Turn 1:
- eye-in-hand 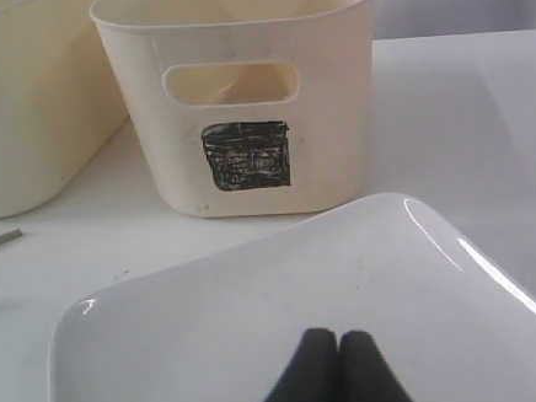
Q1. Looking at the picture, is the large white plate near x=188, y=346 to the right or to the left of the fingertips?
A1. left

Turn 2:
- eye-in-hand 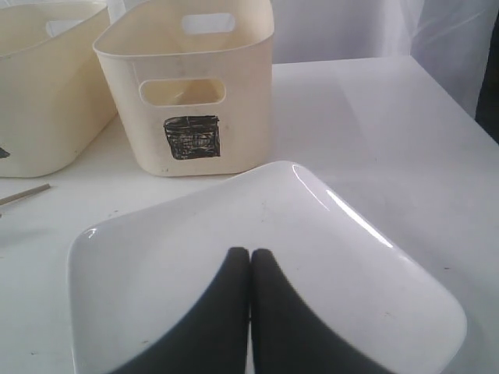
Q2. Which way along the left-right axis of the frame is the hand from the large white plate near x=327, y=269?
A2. left

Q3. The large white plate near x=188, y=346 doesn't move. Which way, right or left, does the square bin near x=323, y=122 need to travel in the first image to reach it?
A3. left

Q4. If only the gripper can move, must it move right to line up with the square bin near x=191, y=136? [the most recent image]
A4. no

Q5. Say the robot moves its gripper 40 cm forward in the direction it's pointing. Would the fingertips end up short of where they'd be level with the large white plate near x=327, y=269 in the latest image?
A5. no

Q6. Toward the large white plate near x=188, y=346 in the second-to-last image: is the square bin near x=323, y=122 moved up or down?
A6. down

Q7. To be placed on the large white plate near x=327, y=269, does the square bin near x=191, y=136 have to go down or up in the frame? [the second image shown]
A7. down

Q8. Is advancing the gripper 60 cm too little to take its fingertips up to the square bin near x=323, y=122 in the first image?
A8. no

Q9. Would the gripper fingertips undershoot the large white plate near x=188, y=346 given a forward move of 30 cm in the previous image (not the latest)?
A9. no

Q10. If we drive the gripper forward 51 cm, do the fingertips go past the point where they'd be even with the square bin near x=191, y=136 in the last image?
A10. yes

